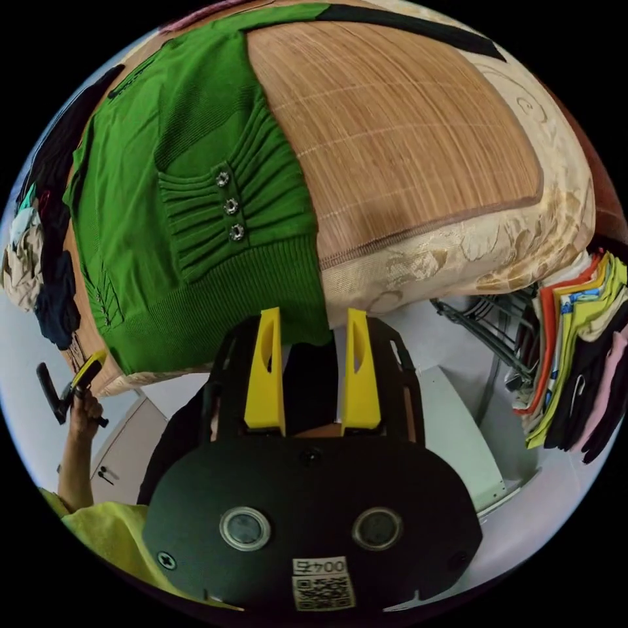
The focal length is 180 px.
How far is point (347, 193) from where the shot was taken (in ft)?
0.494

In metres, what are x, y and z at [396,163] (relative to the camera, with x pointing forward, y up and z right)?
(0.130, 0.153, 0.084)

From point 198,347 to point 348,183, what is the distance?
0.269m

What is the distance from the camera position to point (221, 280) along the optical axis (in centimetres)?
17.7

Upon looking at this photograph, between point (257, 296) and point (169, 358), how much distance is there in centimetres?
20.6

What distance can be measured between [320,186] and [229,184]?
9.3cm

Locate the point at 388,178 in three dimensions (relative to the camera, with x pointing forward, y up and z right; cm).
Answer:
(13.8, 13.6, 7.6)

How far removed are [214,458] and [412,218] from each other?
0.225 m

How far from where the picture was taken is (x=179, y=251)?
0.169 meters

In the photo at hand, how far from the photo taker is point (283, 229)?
0.158m

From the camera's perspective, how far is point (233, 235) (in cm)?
15.7

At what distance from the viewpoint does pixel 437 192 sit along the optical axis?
0.135 m

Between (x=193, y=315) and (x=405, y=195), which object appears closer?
(x=405, y=195)

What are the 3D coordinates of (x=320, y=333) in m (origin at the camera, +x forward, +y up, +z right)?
(0.208, -0.016, 0.010)

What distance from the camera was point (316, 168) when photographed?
14.2 cm

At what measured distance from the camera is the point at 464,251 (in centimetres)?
15.6

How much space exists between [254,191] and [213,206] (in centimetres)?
4.9

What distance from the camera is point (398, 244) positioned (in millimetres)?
167

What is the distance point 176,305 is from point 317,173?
8.75 inches
